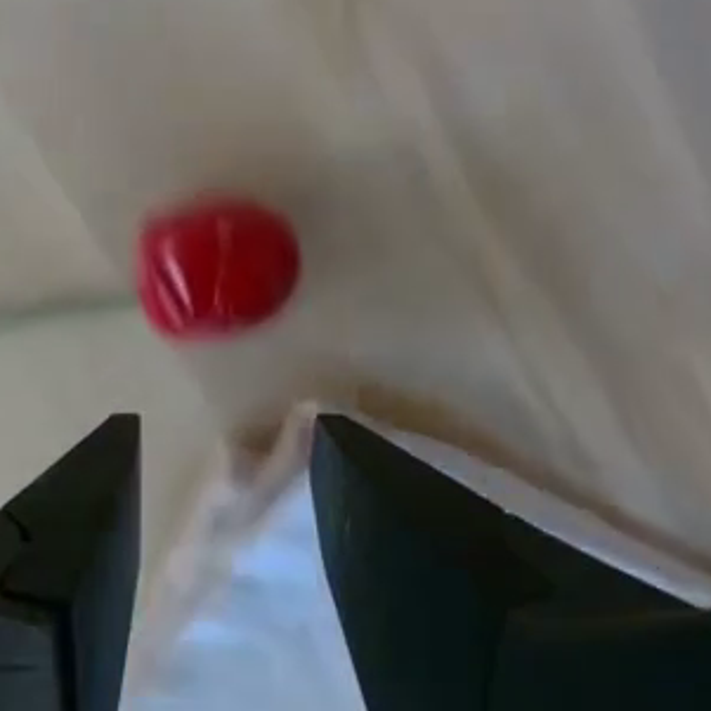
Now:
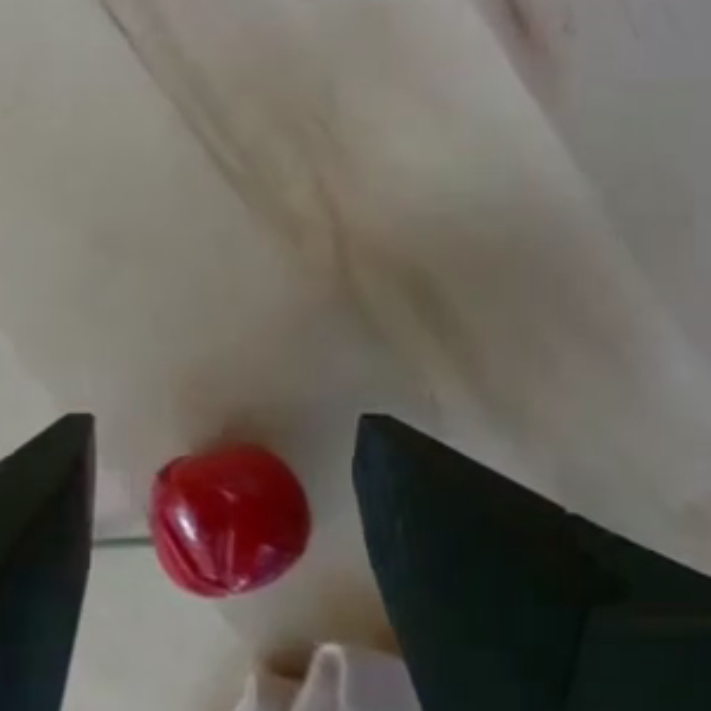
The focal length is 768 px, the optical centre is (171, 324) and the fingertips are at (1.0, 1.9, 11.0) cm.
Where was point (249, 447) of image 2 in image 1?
[241, 202]
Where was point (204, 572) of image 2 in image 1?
[189, 314]
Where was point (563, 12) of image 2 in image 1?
out of view
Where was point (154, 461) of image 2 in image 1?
[138, 214]
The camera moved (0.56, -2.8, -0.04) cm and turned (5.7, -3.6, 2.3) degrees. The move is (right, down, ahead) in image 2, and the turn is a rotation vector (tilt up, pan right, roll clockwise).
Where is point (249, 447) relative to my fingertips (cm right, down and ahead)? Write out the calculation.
Same point in image 1: (241, 202)
Lens distortion: small
Without the rotation = (241, 202) rotated by (-5.7, 3.6, -2.3) degrees = (286, 275)
Parallax in y = 275 − 447 = -172 px
Pixels from centre = 275 − 324 = -49 px
Depth = (focal length × move down − pixels from centre × move ahead) / parallax = (768 × (-2.8) − (-49) × (-0.04)) / (-172) = (-2150.4 − 1.96) / (-172) = -2152.36 / (-172) = 12.5 cm
Right of the camera = (x − centre x) × depth / focal length = (249 − 171) × 12.5 / 768 = 1.3 cm
Down from the camera = (y − centre y) × depth / focal length = (447 − 324) × 12.5 / 768 = 2.0 cm
Offset = (right, down, depth) − fingertips = (1.3, 2.0, 12.5) − (1.0, 1.9, 11.0) = (0.3, 0.1, 1.5) cm
Between the fingers? maybe
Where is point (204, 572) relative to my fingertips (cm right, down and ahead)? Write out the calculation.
Same point in image 1: (189, 314)
Lens distortion: small
Without the rotation = (189, 314) rotated by (-5.7, 3.6, -2.3) degrees = (239, 389)
Parallax in y = 389 − 572 = -183 px
Pixels from centre = 389 − 324 = 65 px
Depth = (focal length × move down − pixels from centre × move ahead) / parallax = (768 × (-2.8) − 65 × (-0.04)) / (-183) = (-2150.4 − (-2.6)) / (-183) = -2147.8 / (-183) = 11.7 cm
Right of the camera = (x − centre x) × depth / focal length = (204 − 171) × 11.7 / 768 = 0.5 cm
Down from the camera = (y − centre y) × depth / focal length = (572 − 324) × 11.7 / 768 = 3.8 cm
Offset = (right, down, depth) − fingertips = (0.5, 3.8, 11.7) − (1.0, 1.9, 11.0) = (-0.5, 1.9, 0.7) cm
Between the fingers? no
